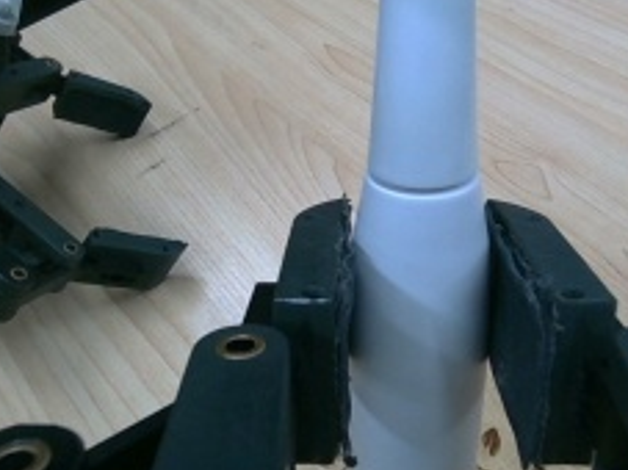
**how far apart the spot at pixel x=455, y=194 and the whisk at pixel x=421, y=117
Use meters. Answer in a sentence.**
Measured in 3D, the distance from the spot at pixel x=455, y=194 to the whisk at pixel x=421, y=117 is 0.012 m.

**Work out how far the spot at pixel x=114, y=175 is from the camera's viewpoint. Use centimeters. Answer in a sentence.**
The estimated depth of the spot at pixel x=114, y=175 from the camera is 29.6 cm.

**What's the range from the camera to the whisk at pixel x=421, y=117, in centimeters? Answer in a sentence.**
The whisk at pixel x=421, y=117 is at a depth of 7.7 cm.

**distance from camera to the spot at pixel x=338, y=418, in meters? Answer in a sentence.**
Relative to the camera, the spot at pixel x=338, y=418 sits at a depth of 0.078 m.

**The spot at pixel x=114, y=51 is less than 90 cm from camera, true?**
yes

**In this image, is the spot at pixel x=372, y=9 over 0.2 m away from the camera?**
yes

